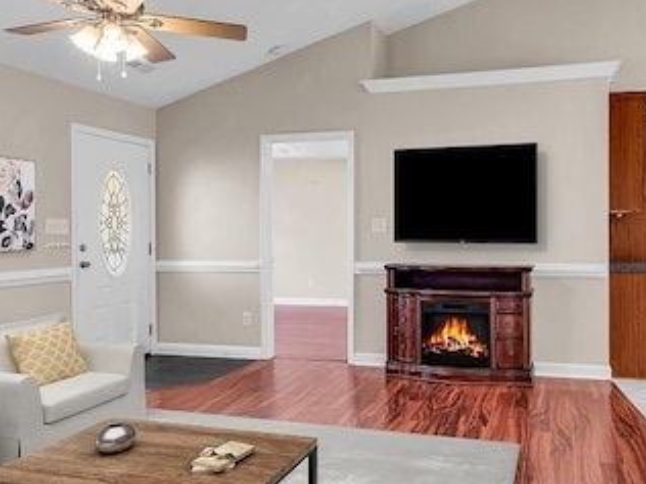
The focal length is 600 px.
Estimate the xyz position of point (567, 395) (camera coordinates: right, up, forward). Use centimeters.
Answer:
(189, -118, 443)

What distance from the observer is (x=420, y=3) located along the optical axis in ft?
17.8

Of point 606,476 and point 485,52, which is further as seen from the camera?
point 485,52

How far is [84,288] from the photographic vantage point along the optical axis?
5.46 metres

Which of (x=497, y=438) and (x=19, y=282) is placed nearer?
(x=497, y=438)

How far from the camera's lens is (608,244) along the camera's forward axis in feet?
16.0

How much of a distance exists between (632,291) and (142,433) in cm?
407

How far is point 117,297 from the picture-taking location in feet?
19.2

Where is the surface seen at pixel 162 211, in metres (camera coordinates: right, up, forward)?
(-1.60, 0.32, 6.36)

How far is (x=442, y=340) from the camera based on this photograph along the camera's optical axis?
5056 mm

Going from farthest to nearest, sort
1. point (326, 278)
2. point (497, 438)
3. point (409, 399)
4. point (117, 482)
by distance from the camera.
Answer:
point (326, 278) > point (409, 399) > point (497, 438) > point (117, 482)

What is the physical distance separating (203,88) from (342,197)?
3.88 m

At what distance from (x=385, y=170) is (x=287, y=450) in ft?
11.4

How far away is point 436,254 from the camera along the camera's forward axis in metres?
5.40

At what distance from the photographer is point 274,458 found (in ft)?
7.89

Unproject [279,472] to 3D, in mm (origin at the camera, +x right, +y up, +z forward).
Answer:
(-152, -861, 2272)

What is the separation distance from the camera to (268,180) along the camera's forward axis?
19.6ft

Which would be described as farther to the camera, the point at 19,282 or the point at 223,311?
the point at 223,311

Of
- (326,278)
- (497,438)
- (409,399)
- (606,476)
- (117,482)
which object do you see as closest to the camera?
(117,482)

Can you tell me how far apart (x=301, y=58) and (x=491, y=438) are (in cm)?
391

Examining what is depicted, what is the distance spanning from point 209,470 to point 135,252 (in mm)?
4135

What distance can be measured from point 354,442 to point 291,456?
1.25 meters

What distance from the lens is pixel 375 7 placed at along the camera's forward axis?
209 inches
